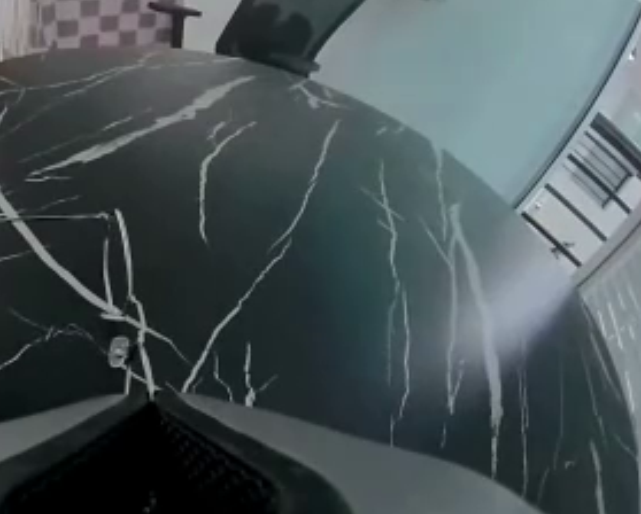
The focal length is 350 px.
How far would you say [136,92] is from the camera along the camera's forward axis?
1.005ft

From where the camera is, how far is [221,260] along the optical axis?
21.0cm

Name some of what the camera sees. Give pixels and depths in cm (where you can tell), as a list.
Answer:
- checkered seat (95, 10): 89.2 cm
- glasses (118, 354)

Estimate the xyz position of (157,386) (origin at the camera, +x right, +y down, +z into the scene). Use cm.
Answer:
(-6.9, 6.1, 14.1)

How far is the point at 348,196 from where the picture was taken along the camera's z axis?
34.0cm

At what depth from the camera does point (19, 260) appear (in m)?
0.134

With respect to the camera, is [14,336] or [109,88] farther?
[109,88]

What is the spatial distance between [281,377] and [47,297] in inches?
5.05

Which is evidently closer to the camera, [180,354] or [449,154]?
[180,354]

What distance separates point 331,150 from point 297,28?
1163 mm

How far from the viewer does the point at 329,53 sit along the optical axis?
5.185 feet

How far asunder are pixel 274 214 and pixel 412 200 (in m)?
0.190

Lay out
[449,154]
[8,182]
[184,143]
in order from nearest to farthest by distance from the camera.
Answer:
[8,182], [184,143], [449,154]

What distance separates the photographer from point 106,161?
0.215 meters

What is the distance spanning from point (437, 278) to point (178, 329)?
0.749 ft

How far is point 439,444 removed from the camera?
0.206 m

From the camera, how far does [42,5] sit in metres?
0.714

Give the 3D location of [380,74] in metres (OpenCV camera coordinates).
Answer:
(0.319, -0.809, 1.559)
